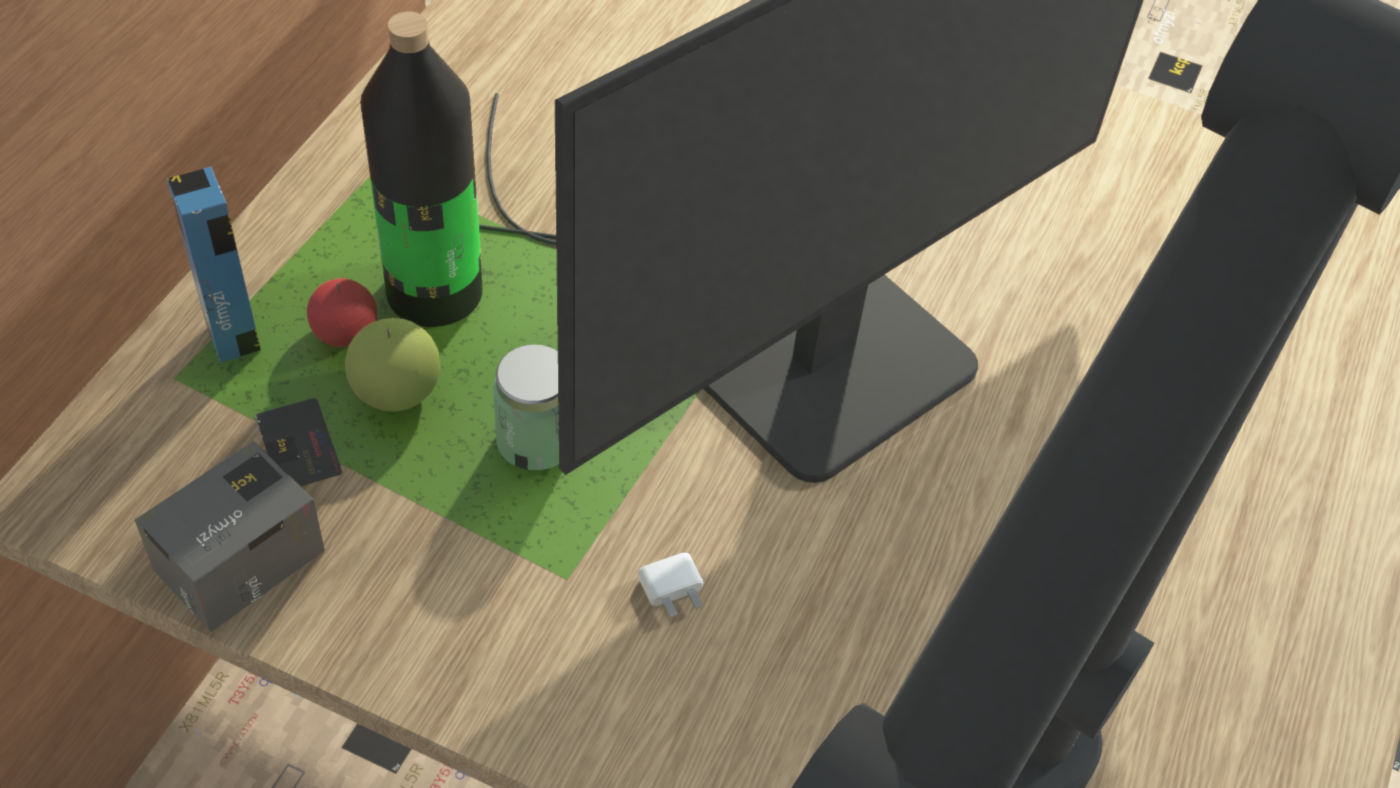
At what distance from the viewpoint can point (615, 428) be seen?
4.225 ft

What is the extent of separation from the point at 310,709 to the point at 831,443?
1.117 m

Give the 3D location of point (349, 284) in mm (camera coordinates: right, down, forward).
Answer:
(-306, -96, 1461)

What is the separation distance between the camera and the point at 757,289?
1.294 m

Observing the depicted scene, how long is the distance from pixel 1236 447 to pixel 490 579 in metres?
0.664

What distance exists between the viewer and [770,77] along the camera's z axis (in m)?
1.111

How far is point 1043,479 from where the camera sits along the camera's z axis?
712mm

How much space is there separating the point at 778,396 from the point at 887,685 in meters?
0.286

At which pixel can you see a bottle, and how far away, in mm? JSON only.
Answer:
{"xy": [423, 179], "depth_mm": 1361}

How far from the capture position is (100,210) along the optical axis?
1663 millimetres

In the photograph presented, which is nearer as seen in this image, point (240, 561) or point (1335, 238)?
point (1335, 238)

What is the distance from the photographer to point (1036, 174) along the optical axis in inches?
59.31

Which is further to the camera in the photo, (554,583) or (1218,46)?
(1218,46)

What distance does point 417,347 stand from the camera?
1.406 metres

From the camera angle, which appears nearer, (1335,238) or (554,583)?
(1335,238)

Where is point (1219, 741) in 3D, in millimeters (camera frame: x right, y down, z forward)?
(404, 270, 1301)

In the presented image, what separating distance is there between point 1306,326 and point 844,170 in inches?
22.23

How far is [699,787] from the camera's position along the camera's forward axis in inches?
49.29
